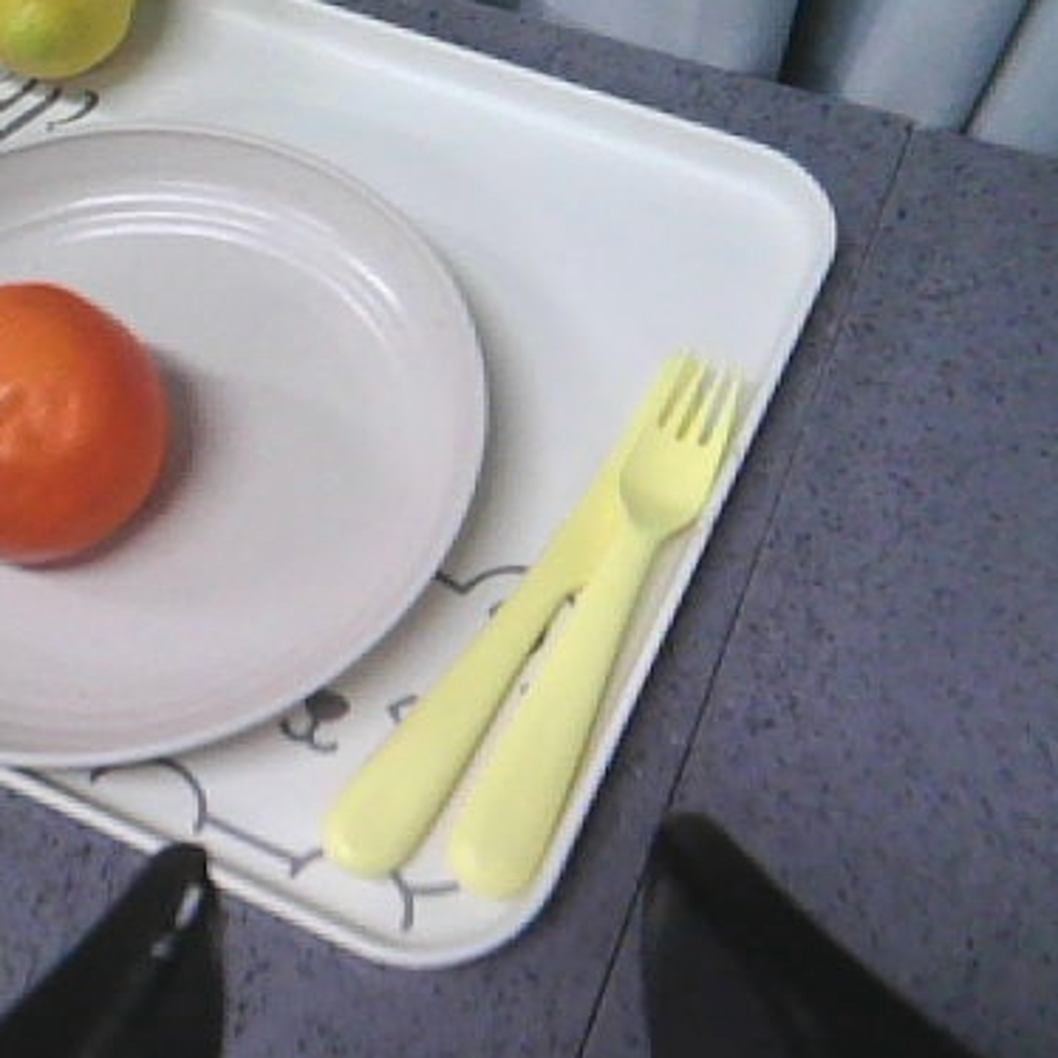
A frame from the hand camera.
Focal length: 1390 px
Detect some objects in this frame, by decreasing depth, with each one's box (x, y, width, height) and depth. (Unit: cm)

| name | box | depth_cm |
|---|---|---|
| yellow knife | [322, 359, 360, 518] | 33.0 |
| yellow fork | [450, 359, 286, 538] | 32.6 |

